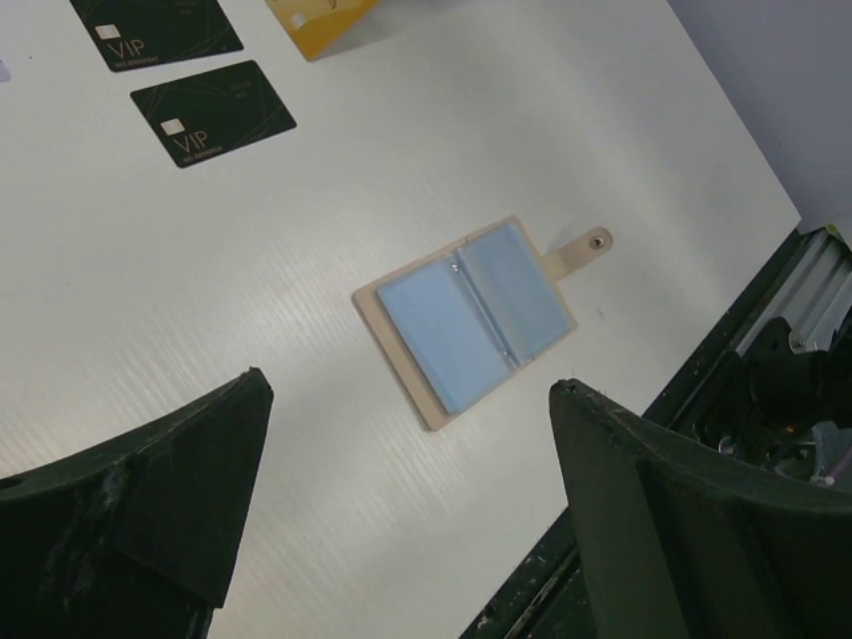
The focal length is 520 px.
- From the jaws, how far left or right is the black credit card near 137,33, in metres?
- Around 0.172 m to the left.
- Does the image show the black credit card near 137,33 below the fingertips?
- No.
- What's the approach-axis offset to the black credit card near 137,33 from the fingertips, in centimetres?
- Something like 25.9 cm.
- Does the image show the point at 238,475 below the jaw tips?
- Yes.
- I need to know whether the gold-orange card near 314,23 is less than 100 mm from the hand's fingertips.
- No.
